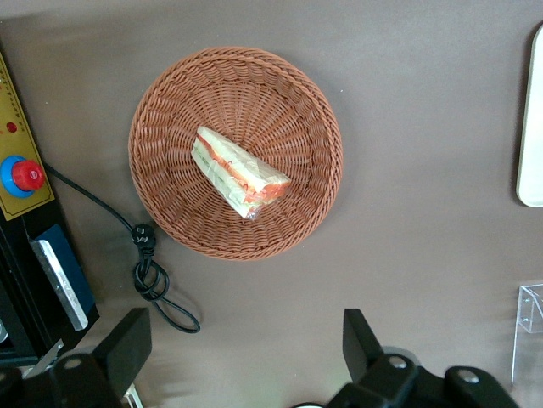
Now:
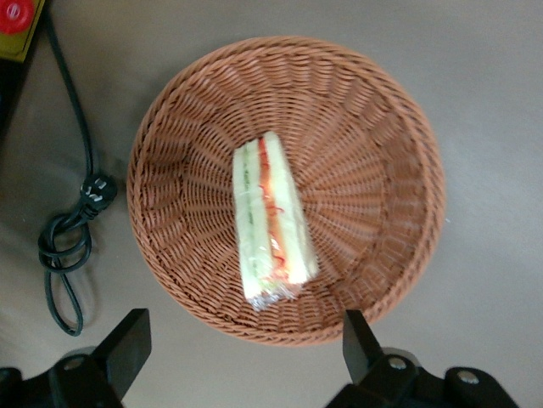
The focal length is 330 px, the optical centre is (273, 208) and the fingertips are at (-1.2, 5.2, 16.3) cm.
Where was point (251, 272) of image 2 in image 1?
[237, 203]
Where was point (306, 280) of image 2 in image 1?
[267, 186]
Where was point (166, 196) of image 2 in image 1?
[178, 208]
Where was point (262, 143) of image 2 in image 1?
[199, 136]
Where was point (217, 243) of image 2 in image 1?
[227, 212]
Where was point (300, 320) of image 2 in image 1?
[303, 217]
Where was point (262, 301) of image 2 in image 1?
[254, 213]
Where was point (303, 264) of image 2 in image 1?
[259, 178]
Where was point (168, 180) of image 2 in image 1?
[172, 198]
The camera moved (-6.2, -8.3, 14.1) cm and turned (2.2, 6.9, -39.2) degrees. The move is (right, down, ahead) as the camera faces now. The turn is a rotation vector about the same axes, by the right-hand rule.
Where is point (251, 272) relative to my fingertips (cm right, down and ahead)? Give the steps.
In image 1: (237, 203)
Lens distortion: small
Without the rotation = (237, 203) rotated by (-2.2, -6.9, 39.2) degrees = (207, 179)
Parallax in y = 179 − 272 = -93 px
Pixels from centre = 179 − 208 = -29 px
Depth = (focal length × move down − pixels from centre × move ahead) / parallax = (330 × (-8.3) − (-29) × 14.1) / (-93) = (-2739 − (-408.9)) / (-93) = -2330.1 / (-93) = 25.1 cm
Right of the camera = (x − centre x) × depth / focal length = (251 − 273) × 25.1 / 330 = -1.7 cm
Down from the camera = (y − centre y) × depth / focal length = (272 − 208) × 25.1 / 330 = 4.9 cm
From the fingertips = (right, down, depth) − fingertips = (-1.7, 4.9, 25.1) − (-1.2, 5.2, 16.3) = (-0.5, -0.3, 8.8) cm
Between the fingers? no
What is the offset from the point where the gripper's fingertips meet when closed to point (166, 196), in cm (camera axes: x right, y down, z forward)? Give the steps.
In image 1: (178, 208)
Lens distortion: small
Without the rotation = (178, 208) rotated by (-2.2, -6.9, 39.2) degrees = (155, 144)
Parallax in y = 144 − 196 = -52 px
Pixels from centre = 144 − 208 = -64 px
Depth = (focal length × move down − pixels from centre × move ahead) / parallax = (330 × (-8.3) − (-64) × 14.1) / (-52) = (-2739 − (-902.4)) / (-52) = -1836.6 / (-52) = 35.3 cm
Right of the camera = (x − centre x) × depth / focal length = (166 − 273) × 35.3 / 330 = -11.4 cm
Down from the camera = (y − centre y) × depth / focal length = (196 − 208) × 35.3 / 330 = -1.3 cm
From the fingertips = (right, down, depth) − fingertips = (-11.4, -1.3, 35.3) − (-1.2, 5.2, 16.3) = (-10.2, -6.5, 19.0) cm
Between the fingers? no
